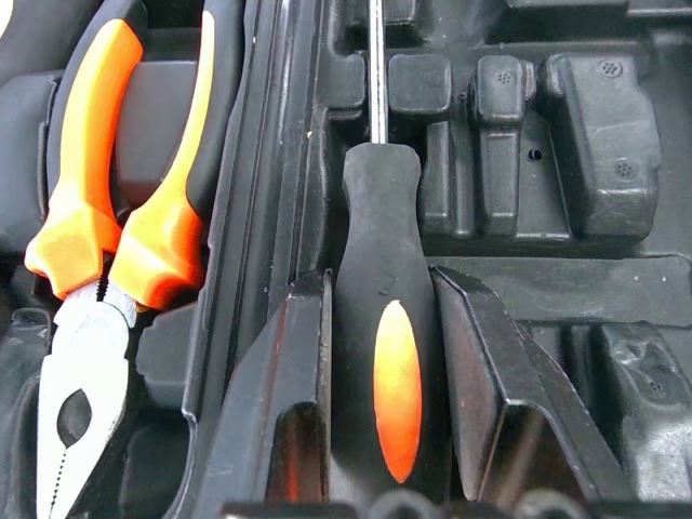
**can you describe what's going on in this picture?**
a black molded tool case holds a pair of pliers on the left and a screwdriver in the middle. two dark gripper jaws are on either side of the screwdriver's handle. the molded slots on the right look empty.

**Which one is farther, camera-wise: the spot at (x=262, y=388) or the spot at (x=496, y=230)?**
the spot at (x=496, y=230)

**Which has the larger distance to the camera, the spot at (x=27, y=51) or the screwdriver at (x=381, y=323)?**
the spot at (x=27, y=51)

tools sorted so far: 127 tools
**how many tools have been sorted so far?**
127 tools have been sorted so far.

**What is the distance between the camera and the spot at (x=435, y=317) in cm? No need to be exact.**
8 centimeters

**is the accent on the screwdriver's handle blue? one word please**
orange

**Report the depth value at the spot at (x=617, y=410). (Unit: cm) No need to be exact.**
9 centimeters

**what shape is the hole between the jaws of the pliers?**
it's a pointed oval, kind of like an almond.

